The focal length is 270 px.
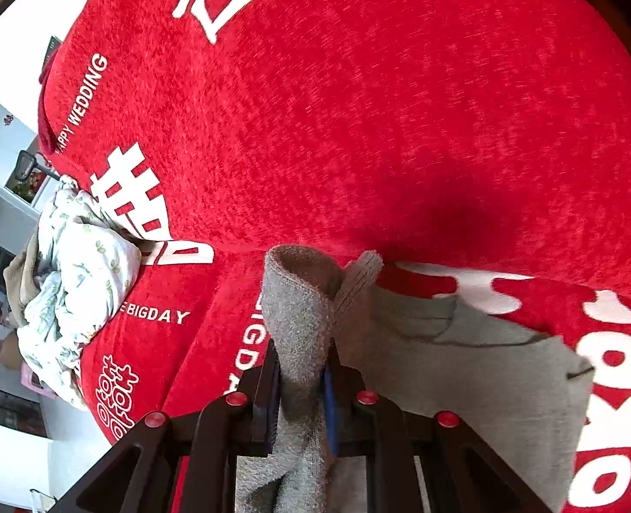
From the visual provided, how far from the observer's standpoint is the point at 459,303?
9.25 inches

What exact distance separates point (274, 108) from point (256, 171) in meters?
0.066

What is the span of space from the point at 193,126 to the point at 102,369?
556mm

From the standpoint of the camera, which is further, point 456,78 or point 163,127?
point 163,127

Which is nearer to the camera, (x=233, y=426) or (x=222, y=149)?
(x=233, y=426)

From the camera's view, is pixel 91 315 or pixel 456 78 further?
pixel 91 315

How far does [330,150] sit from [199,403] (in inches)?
13.45

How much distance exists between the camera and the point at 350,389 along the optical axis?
3.28 inches

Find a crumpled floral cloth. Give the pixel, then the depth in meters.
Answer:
(75, 283), 0.468 meters

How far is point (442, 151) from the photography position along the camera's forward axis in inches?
5.98

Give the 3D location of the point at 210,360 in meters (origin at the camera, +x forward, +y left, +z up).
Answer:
(0.336, 0.148, -0.145)

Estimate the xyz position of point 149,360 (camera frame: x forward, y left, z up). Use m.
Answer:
(0.394, 0.302, -0.185)

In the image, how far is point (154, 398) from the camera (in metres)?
0.351

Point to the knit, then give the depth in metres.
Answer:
[480,375], 0.191 metres

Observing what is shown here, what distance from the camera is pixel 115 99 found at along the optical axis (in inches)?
10.63

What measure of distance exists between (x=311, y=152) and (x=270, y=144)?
3.7 cm

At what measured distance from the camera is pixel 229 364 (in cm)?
31.7

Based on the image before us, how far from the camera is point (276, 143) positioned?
20.3 centimetres

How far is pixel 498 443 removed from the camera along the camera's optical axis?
14.7 centimetres
